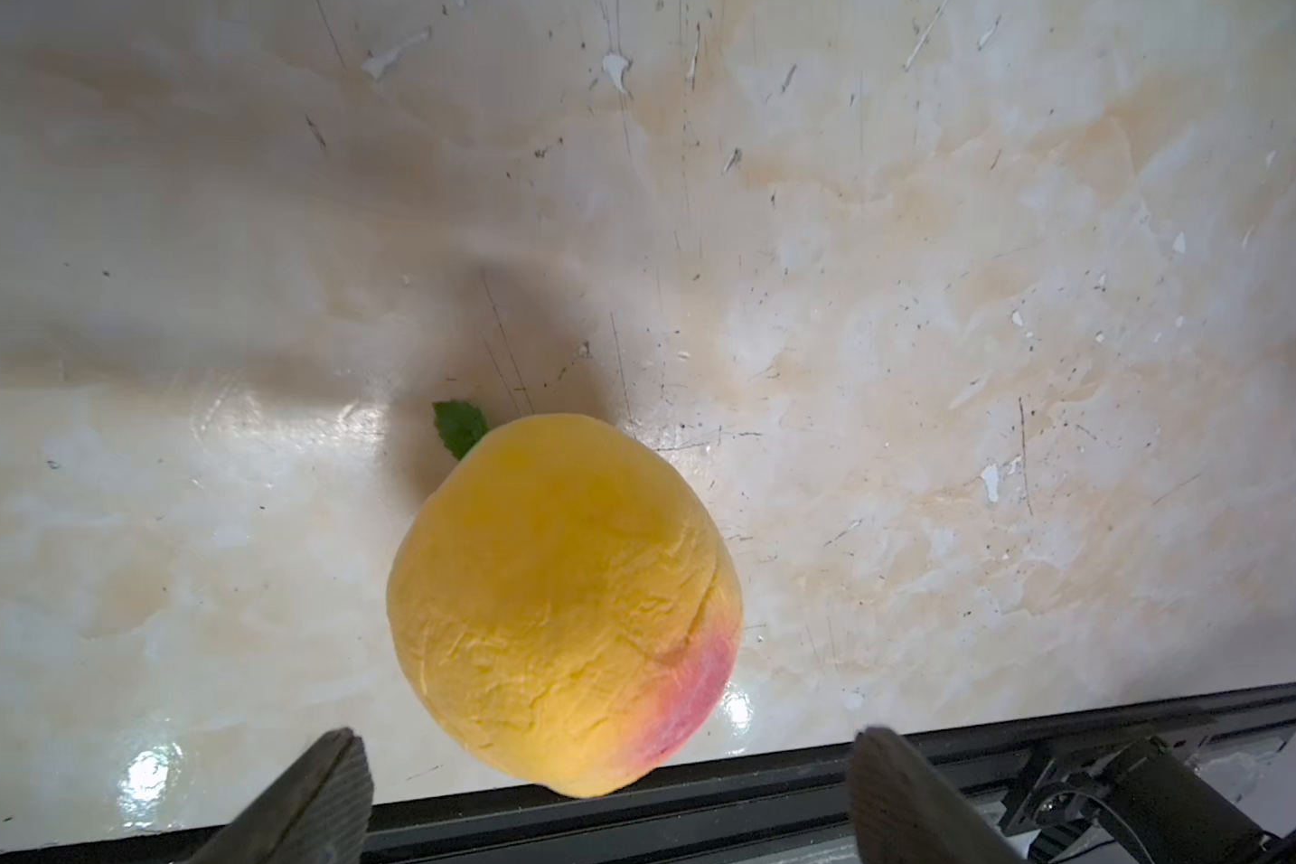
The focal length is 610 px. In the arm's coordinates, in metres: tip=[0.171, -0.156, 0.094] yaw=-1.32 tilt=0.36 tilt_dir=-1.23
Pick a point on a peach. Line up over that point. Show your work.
Peach: pixel (562, 605)
Where the gripper would land: (575, 710)
Error right in the picture ≈ 0.001 m
Error up in the picture ≈ 0.015 m
Picture right, in the arm's axes = (cos(yaw), sin(yaw)) = (cos(-1.32), sin(-1.32)) = (0.248, -0.969)
Picture up, in the arm's axes = (-sin(yaw), cos(yaw)) = (0.969, 0.248)
Move = error right × picture right + error up × picture up = 0.001 × (0.248, -0.969) + 0.015 × (0.969, 0.248) = (0.015, 0.003) m
New position = tip + move = (0.171, -0.156) + (0.015, 0.003) = (0.186, -0.153) m
Distance to move = √(0.015² + 0.003²) = 0.015 m
Already lined up (within 0.02 m)? 0.015 < 0.02, so yes
